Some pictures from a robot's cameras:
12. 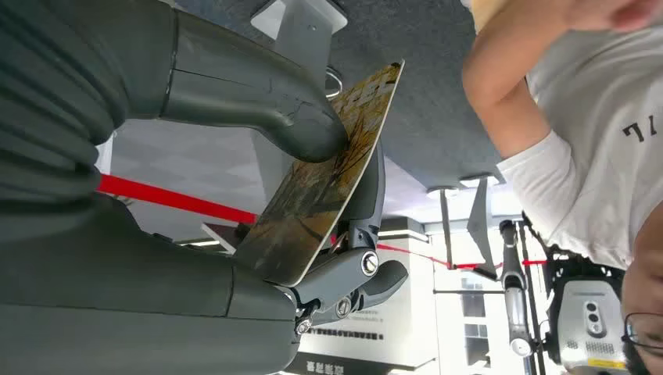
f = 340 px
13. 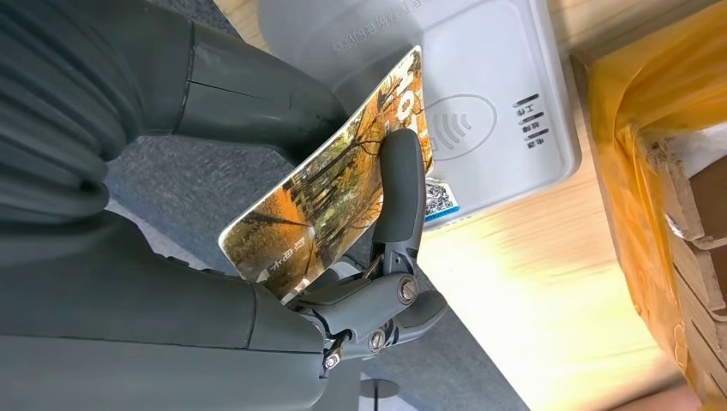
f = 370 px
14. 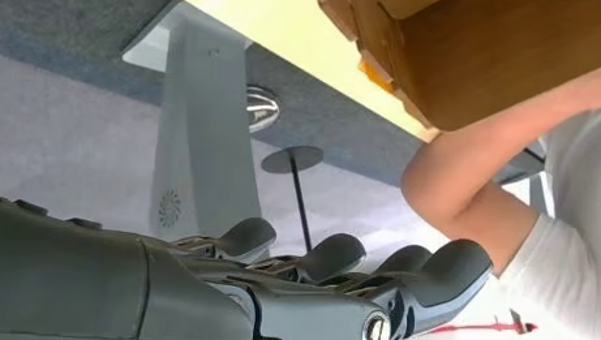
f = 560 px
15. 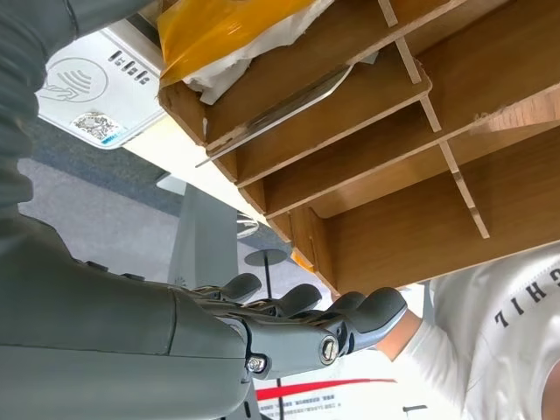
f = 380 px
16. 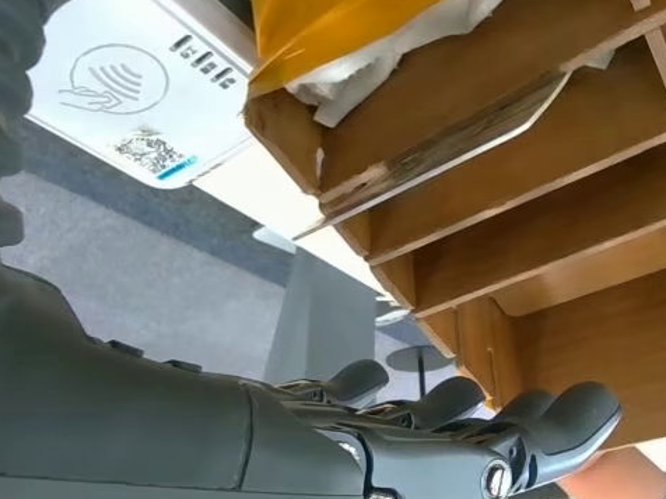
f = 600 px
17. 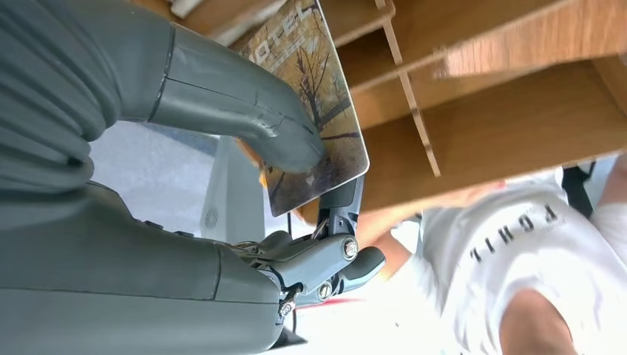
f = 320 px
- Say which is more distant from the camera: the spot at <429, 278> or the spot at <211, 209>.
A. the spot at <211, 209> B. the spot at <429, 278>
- A
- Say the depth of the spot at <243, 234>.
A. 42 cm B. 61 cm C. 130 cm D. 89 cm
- C
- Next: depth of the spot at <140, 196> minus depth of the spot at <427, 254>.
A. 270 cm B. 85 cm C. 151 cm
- C
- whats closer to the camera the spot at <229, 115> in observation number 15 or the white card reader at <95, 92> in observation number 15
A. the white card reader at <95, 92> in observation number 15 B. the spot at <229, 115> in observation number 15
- B
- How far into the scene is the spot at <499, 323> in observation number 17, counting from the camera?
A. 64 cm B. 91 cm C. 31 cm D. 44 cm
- A
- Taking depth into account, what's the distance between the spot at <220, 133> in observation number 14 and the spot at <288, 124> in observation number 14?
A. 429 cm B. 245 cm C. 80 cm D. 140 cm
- C
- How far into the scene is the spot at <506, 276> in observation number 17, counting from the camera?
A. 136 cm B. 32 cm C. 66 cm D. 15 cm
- C
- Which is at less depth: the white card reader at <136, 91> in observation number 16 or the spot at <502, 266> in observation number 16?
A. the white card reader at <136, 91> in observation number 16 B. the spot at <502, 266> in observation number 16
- B
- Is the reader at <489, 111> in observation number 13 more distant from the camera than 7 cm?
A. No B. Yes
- B
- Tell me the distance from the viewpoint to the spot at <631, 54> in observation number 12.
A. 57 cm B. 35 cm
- A
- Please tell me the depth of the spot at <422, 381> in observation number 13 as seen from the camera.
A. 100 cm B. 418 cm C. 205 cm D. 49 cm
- C
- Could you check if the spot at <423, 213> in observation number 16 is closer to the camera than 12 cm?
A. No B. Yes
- A
